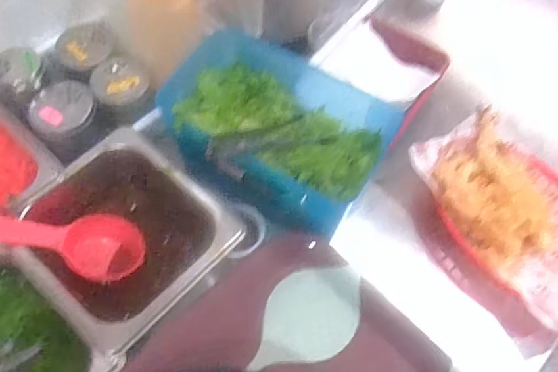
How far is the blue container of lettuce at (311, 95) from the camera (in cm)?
53.9
